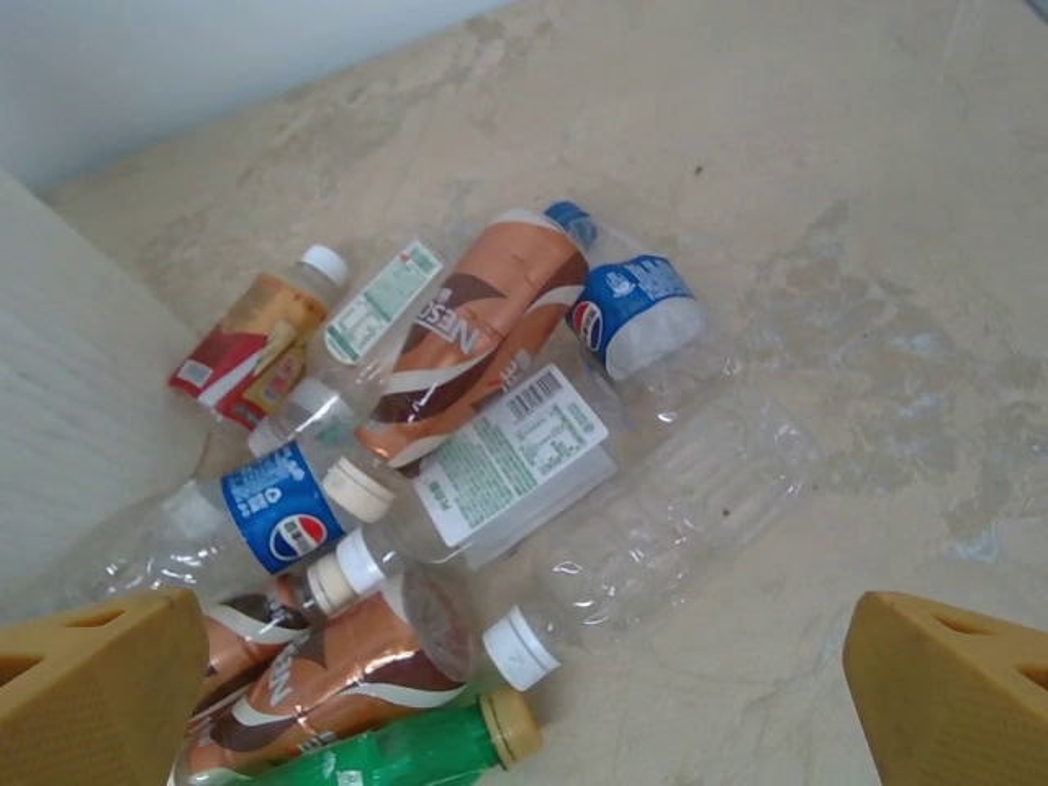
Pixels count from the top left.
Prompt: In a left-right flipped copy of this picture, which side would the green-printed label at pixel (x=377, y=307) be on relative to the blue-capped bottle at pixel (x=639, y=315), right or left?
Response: Right

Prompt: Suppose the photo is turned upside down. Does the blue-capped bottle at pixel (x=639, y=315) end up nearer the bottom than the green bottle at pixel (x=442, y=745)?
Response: Yes

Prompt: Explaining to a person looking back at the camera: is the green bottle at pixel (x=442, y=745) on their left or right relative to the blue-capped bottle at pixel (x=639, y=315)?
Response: Right

